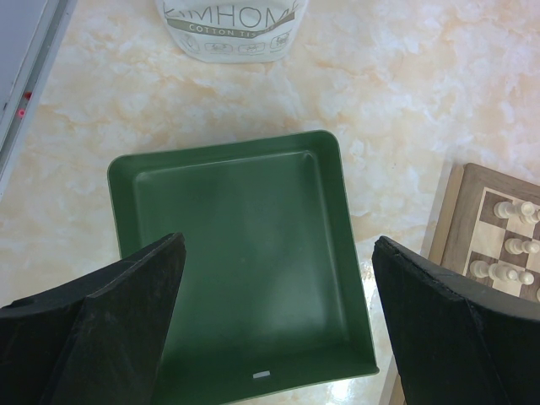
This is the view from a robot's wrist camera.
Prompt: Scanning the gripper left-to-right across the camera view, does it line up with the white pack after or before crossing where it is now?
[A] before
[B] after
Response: A

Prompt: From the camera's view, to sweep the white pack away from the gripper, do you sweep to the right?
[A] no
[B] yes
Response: A

